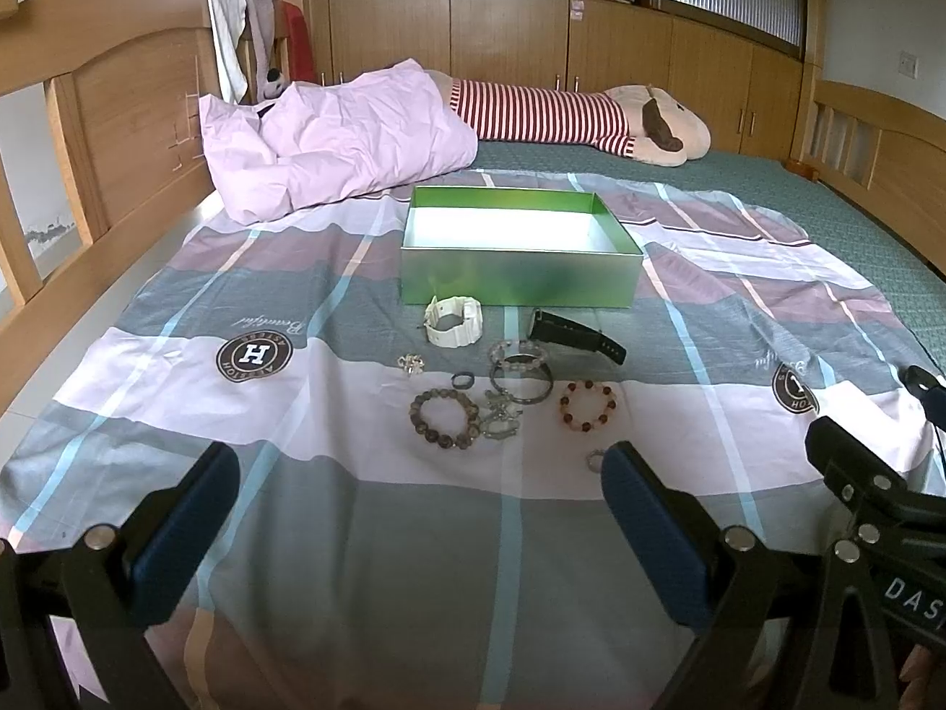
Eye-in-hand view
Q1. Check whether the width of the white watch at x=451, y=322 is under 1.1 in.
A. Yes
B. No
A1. B. No

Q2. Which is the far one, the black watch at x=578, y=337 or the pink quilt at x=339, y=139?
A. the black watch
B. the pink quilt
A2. B. the pink quilt

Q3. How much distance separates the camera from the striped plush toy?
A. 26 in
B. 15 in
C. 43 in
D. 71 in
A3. C. 43 in

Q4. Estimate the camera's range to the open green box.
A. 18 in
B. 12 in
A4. A. 18 in

